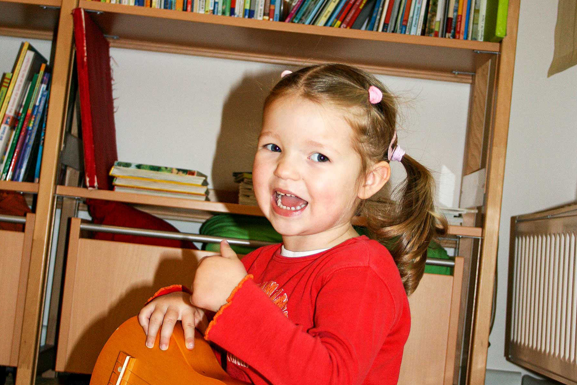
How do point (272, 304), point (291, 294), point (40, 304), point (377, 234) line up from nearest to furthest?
point (272, 304) < point (291, 294) < point (377, 234) < point (40, 304)

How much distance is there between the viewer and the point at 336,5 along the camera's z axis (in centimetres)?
133

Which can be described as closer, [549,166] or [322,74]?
[322,74]

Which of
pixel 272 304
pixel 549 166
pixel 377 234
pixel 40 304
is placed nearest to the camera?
pixel 272 304

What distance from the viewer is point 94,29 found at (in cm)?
134

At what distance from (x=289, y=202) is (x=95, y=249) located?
0.66 metres

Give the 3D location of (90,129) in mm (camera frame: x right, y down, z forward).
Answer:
(-479, -153, 1235)

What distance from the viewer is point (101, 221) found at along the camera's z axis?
1391mm

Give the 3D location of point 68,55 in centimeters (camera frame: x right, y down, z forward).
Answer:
(-52, -33, 122)

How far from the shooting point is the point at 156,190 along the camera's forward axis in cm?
124

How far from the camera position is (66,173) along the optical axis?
4.42ft

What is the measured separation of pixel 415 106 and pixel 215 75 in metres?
0.65

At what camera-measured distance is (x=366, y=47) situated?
1.34 metres

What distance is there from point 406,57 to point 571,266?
686mm

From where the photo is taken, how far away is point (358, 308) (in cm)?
58

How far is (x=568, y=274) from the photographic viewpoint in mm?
1119

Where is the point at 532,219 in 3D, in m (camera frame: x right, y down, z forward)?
(0.65, 0.07, 1.34)

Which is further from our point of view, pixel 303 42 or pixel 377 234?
pixel 303 42

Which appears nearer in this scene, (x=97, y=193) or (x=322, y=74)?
(x=322, y=74)

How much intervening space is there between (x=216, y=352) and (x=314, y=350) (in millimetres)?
294

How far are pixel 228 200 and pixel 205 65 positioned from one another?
0.45 m

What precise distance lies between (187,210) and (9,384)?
61 centimetres

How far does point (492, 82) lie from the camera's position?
1.28 metres
